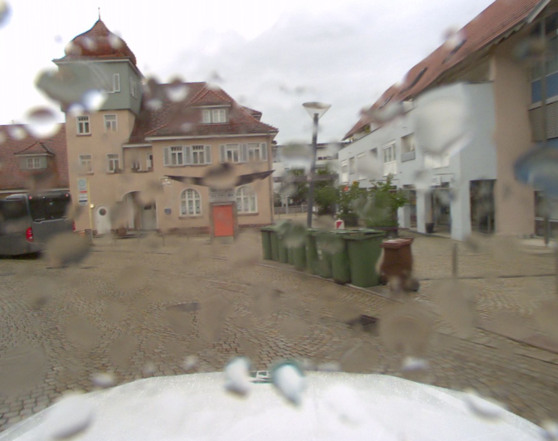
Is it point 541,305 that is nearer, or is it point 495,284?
point 541,305

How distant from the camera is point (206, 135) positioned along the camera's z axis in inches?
1151

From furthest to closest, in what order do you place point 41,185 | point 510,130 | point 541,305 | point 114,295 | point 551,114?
1. point 41,185
2. point 510,130
3. point 551,114
4. point 114,295
5. point 541,305

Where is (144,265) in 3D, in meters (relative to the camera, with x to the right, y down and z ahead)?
(-4.83, 1.55, 14.59)

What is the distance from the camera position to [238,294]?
887 cm

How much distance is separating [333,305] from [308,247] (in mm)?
2936

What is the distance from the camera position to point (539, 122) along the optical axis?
63.9 ft

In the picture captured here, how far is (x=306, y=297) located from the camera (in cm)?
814

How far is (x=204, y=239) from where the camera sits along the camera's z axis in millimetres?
25322

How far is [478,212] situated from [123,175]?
22855 mm

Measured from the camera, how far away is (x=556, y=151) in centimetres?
1864

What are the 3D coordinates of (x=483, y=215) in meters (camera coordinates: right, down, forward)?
(12.27, -0.29, 25.90)

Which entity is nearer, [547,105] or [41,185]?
[547,105]

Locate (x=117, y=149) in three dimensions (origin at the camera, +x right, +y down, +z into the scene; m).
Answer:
(-12.76, -5.47, 31.97)

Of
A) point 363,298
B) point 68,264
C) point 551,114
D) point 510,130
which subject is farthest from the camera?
point 510,130

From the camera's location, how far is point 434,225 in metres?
28.9

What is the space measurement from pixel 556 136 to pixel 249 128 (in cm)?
1841

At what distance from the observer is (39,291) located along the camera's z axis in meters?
9.86

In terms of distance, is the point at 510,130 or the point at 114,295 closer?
the point at 114,295

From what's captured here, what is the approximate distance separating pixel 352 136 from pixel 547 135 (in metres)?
31.7

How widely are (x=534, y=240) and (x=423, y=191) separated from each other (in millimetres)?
6720

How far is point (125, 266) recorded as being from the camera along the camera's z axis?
1478 cm

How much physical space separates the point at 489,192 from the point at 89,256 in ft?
65.4
